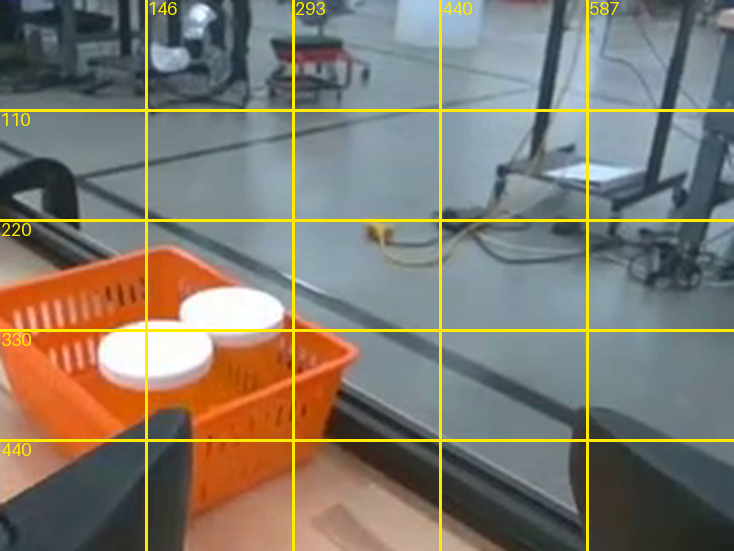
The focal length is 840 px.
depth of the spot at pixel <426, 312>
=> The spot at pixel <426, 312> has a depth from the camera of 2.45 meters.
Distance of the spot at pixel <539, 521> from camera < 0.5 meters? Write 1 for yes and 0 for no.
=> 1
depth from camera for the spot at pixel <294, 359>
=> The spot at pixel <294, 359> is at a depth of 0.38 meters.
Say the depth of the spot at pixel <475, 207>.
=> Seen from the camera, the spot at pixel <475, 207> lies at a depth of 3.32 meters.
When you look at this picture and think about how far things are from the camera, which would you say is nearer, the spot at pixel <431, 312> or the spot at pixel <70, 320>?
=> Between the spot at pixel <431, 312> and the spot at pixel <70, 320>, the one closer to the camera is the spot at pixel <70, 320>.
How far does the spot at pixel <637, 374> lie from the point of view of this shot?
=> From where the picture was taken, the spot at pixel <637, 374> is about 2.20 meters away.
